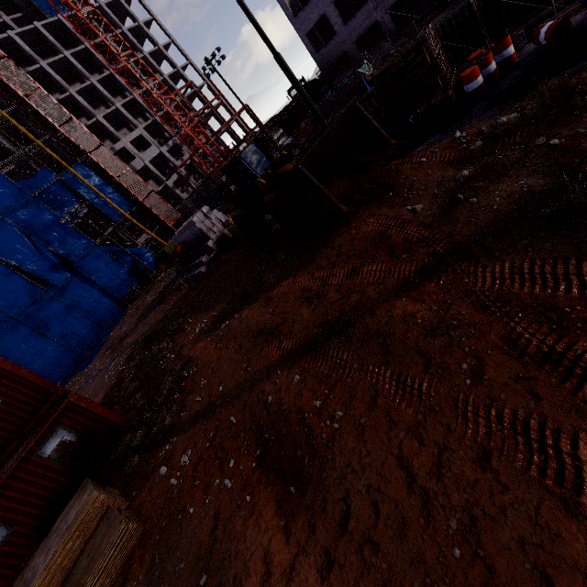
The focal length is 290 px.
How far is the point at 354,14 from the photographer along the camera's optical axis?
109ft

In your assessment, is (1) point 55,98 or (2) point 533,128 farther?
(1) point 55,98

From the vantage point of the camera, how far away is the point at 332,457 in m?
5.10

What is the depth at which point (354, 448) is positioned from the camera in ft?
16.2

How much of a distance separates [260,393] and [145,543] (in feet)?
13.7

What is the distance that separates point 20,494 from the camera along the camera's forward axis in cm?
951

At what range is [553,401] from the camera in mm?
3609

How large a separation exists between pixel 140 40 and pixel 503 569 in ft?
255

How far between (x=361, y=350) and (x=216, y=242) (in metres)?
18.6

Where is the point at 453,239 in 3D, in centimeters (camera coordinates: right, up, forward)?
(358, 120, 657)

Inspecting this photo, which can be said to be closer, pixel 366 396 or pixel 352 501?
pixel 352 501

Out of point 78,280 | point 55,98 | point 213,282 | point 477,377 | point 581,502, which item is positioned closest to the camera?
point 581,502

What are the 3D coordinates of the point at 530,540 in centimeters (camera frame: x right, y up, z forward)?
(244, -254, 302)

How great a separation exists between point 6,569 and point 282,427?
10.6 m

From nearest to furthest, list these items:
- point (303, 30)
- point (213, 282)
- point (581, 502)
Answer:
point (581, 502) < point (213, 282) < point (303, 30)

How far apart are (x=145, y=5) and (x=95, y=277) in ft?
163

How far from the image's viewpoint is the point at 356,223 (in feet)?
32.2

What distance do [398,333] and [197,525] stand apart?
5.70m

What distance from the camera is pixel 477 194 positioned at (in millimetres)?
6938

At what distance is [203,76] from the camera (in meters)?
56.6

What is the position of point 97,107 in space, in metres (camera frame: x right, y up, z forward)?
(-31.15, 29.54, 46.69)

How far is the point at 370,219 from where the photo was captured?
30.5ft

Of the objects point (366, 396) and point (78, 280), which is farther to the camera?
point (78, 280)
